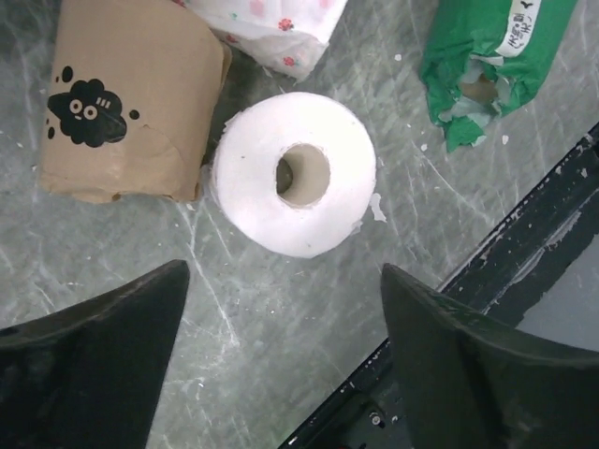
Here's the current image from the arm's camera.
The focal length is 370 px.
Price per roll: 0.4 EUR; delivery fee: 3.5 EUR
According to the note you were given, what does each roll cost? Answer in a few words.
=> 0.4 EUR
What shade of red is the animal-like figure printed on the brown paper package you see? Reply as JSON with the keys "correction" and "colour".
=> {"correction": "The printed figure is not red", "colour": "black"}
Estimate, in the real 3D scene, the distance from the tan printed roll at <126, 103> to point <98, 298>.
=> 15.6 cm.
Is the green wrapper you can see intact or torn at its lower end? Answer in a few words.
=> Torn open
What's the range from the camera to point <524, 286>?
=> 44.4 cm.
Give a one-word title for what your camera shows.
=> Rolls
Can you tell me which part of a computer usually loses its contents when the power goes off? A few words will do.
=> The RAM
